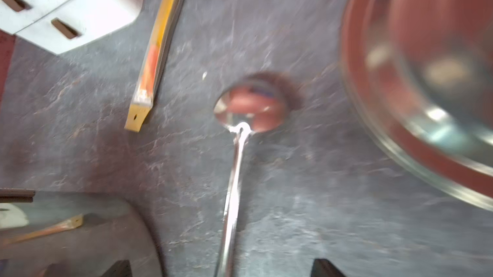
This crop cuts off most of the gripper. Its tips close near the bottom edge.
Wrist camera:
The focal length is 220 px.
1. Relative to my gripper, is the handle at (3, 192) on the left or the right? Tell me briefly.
That's left.
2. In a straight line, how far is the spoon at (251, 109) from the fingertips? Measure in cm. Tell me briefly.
Roughly 14.8cm.
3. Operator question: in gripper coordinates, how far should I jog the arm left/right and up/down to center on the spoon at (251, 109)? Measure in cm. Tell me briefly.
You'd move 3.0cm right and 2.6cm up.
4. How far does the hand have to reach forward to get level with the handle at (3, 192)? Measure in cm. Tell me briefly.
I'd say 9.1cm.
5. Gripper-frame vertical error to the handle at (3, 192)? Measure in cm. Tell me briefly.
The gripper should go 2.9cm down.
